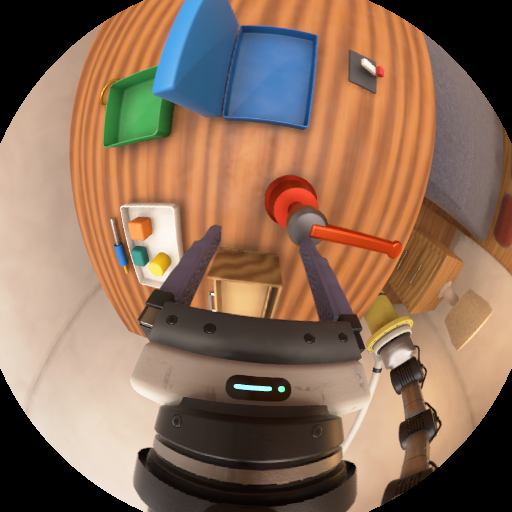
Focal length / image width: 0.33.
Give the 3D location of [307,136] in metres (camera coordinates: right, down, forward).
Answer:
(0.084, -0.194, 0.217)

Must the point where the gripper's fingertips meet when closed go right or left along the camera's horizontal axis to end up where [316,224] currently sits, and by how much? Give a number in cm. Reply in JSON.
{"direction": "right", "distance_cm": 5.5}

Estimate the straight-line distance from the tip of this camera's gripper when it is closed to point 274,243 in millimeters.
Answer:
159

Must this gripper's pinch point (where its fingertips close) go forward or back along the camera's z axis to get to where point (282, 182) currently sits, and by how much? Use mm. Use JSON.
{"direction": "forward", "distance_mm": 74}

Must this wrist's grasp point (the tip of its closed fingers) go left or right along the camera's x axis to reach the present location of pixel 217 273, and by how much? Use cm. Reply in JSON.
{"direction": "left", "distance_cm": 6.6}

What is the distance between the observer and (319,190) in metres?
0.264

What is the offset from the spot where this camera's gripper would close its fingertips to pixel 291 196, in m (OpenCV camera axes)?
(0.042, -0.062, 0.045)

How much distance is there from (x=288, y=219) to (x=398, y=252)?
0.517 feet

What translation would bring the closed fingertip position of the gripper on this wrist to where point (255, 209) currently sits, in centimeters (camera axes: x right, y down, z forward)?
(-0.6, -6.4, 12.2)

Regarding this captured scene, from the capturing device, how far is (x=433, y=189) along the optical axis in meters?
0.468

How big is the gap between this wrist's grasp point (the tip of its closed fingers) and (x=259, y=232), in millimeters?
148

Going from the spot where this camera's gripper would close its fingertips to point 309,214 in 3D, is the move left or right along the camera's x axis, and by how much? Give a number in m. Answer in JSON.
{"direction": "right", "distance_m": 0.046}

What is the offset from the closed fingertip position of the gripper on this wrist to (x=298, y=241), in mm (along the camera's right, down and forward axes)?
(38, 3, 2)

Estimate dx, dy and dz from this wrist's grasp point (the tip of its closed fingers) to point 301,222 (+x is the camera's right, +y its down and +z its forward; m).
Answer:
(0.039, -0.015, -0.009)

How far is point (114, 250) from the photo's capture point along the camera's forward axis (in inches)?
13.79

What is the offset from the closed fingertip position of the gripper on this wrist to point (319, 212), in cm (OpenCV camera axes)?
(5.7, -2.5, -1.3)

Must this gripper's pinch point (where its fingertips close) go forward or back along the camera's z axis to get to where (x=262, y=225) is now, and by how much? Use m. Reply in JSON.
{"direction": "forward", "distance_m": 0.138}

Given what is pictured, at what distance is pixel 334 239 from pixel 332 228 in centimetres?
1.2

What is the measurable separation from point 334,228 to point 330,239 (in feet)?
0.041

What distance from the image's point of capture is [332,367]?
0.146 feet
